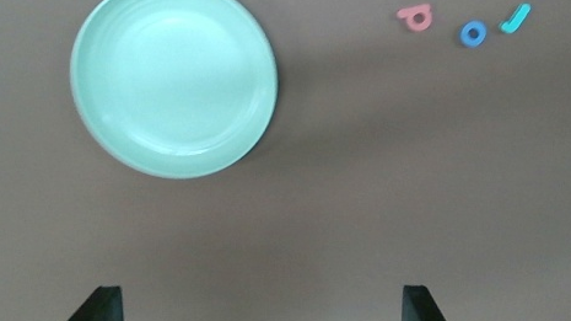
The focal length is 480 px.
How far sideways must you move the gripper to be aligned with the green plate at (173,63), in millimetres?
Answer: 110 millimetres to the left
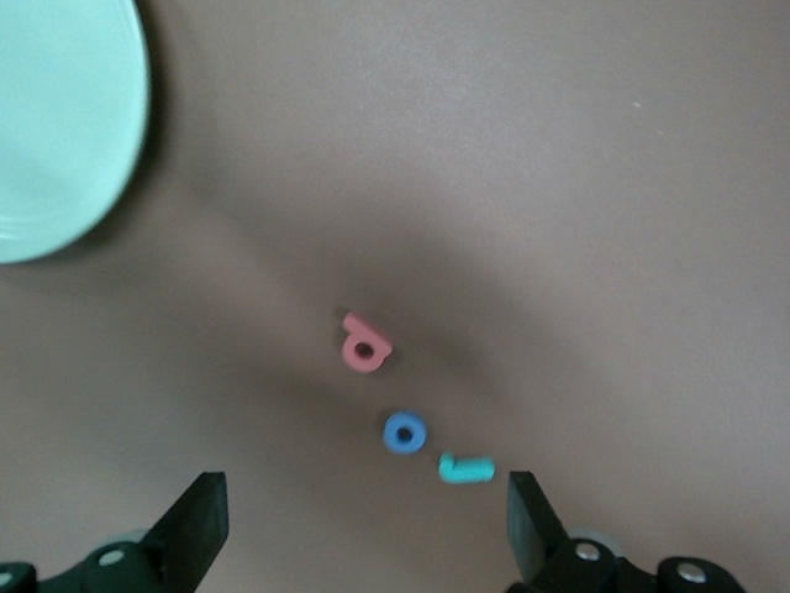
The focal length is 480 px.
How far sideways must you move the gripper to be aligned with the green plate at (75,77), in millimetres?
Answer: 157 millimetres to the left
